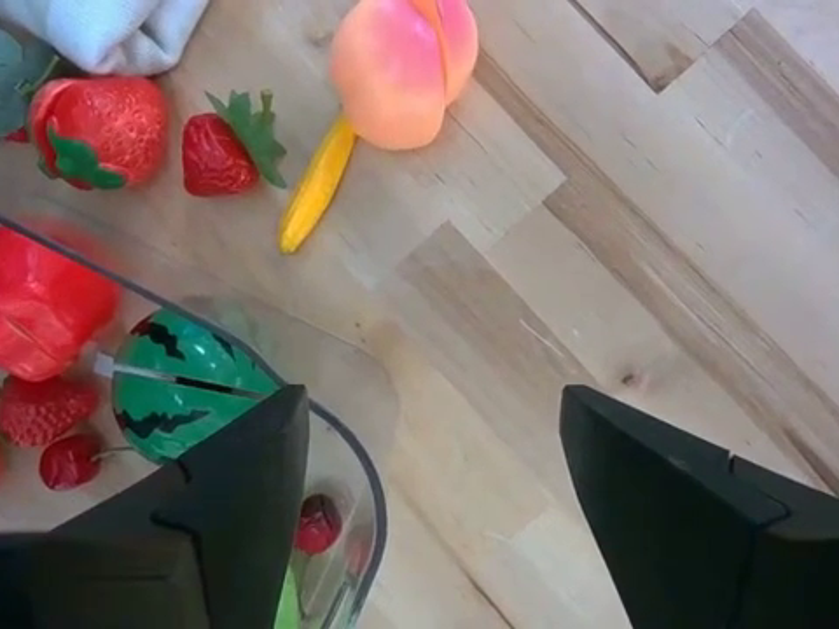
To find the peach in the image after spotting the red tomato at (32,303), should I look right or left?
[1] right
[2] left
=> 1
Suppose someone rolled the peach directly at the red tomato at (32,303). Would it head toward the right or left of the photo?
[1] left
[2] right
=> 1
